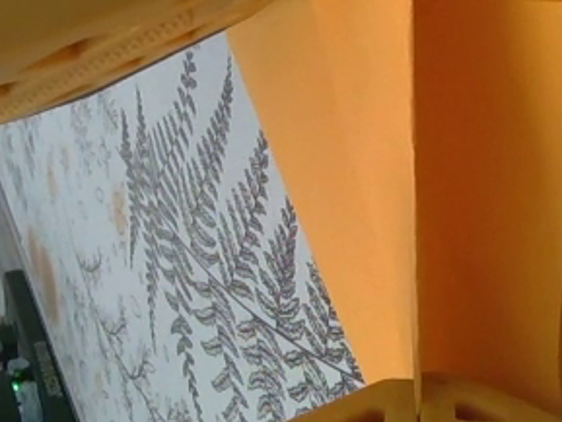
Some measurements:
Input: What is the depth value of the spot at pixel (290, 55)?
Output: About 5 inches
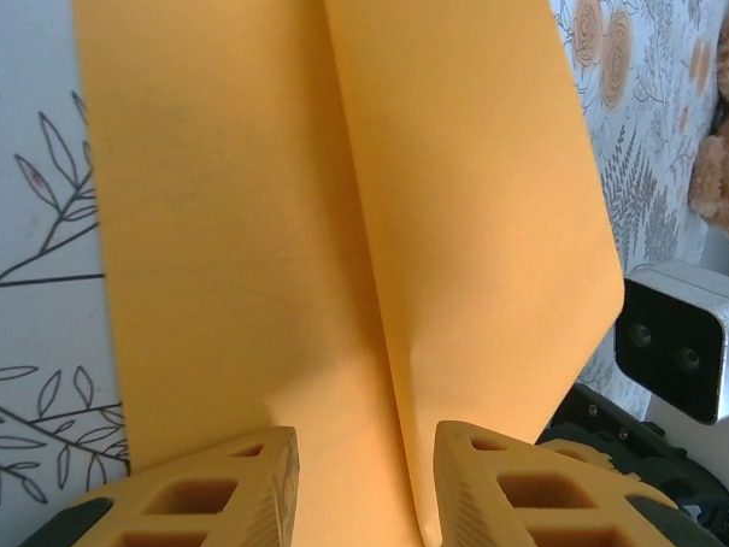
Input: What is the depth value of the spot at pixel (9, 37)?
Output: About 2 inches
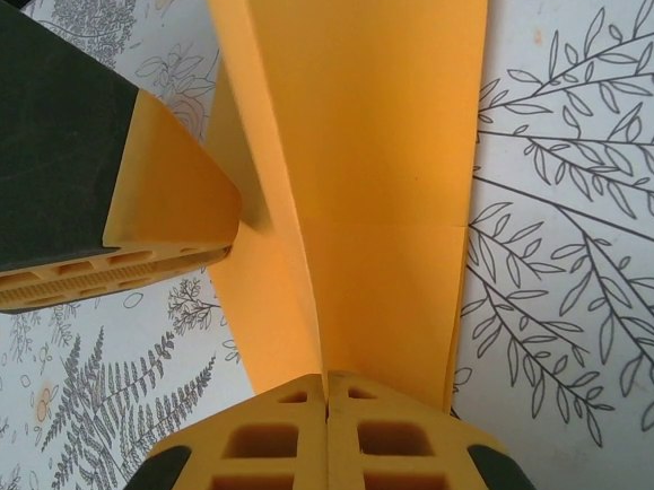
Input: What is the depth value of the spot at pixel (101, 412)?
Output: About 6 inches
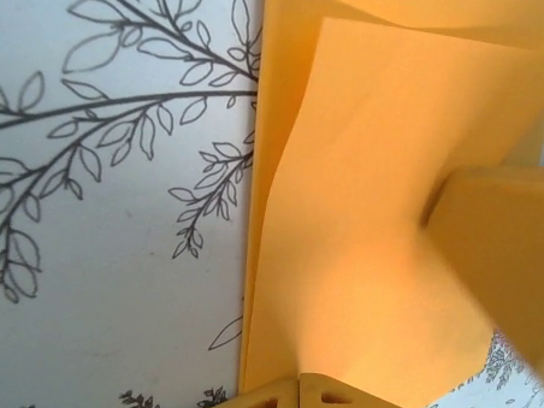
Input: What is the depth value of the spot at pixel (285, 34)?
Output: About 3 inches
